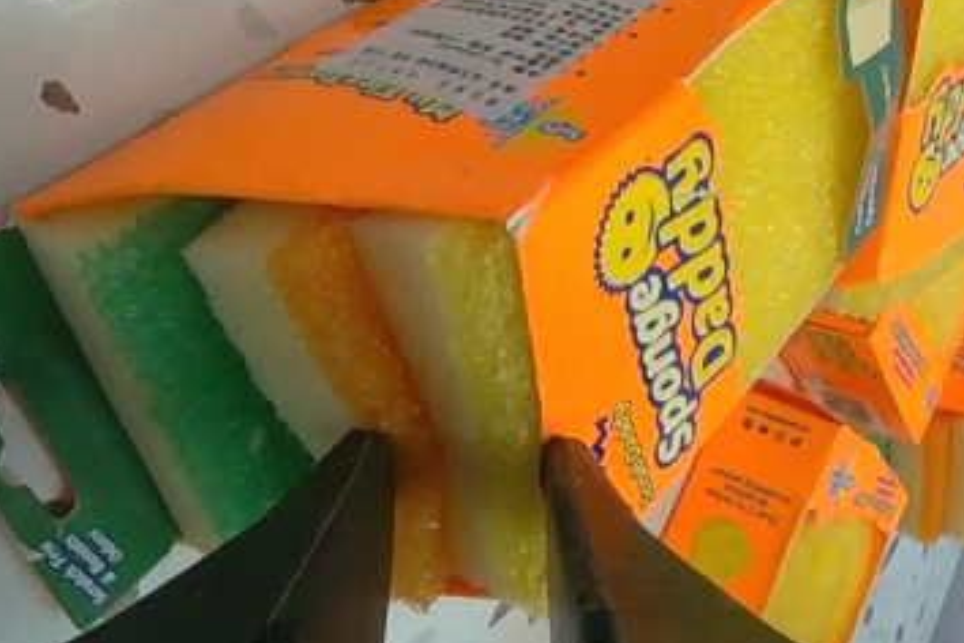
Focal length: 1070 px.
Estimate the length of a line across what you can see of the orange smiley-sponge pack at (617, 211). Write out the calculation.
Actual size ~ 14.9 cm
Opposite edges: (157, 471), (898, 54)
Size in the image = sqrt((898 - 157)**2 + (471 - 54)**2) = 850 px
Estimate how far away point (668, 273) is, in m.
0.152
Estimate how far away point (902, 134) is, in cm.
22.2
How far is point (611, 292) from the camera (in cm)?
14.2
